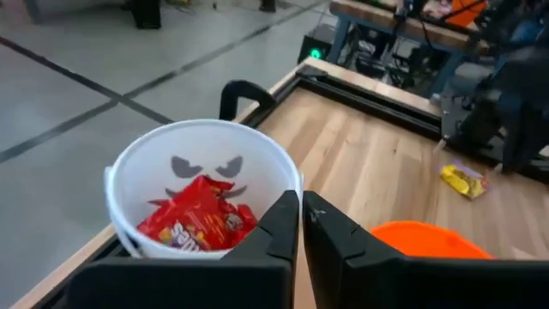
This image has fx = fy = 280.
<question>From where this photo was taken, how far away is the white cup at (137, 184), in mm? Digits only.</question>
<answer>230</answer>
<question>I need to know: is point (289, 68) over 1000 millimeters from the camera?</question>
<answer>Yes</answer>
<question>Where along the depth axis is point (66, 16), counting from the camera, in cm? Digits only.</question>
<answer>275.4</answer>
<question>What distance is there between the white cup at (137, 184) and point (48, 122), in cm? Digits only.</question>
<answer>185.9</answer>
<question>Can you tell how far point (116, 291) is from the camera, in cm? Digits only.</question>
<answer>3.4</answer>
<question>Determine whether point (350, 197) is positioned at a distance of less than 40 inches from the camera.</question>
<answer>Yes</answer>
